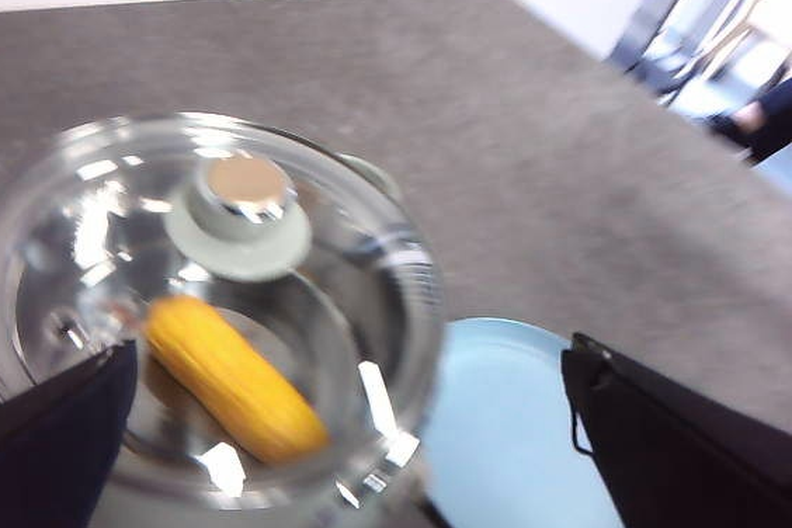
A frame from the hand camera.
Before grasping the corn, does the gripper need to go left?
yes

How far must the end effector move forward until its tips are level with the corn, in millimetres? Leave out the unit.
187

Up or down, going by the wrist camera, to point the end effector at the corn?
down

